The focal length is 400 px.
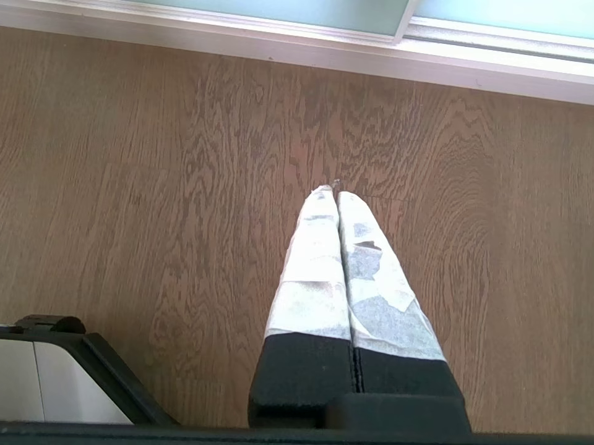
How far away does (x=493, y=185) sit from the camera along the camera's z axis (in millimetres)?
689

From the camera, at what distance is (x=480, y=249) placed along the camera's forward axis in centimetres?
67.2

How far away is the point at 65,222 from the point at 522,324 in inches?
30.42

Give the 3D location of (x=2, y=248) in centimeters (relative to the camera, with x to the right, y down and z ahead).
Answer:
(-47.6, 4.1, 63.7)

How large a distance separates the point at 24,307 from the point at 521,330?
2.638ft

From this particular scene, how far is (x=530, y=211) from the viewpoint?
68.6cm

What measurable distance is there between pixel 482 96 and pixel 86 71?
0.70 meters

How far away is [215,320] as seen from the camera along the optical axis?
2.068 feet

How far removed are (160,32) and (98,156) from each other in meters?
0.24

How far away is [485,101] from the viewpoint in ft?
2.33

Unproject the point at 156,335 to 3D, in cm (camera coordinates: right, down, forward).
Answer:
(-22.1, 17.8, 62.2)

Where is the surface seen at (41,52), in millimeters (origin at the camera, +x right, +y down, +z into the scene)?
(-454, -303, 702)

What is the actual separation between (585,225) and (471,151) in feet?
0.78

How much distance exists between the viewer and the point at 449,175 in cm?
68.7

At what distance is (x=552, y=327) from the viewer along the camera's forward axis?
66.1cm

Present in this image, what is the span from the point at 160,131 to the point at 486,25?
1.803 ft

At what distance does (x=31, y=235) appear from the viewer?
0.64m

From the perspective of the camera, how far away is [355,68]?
2.308ft
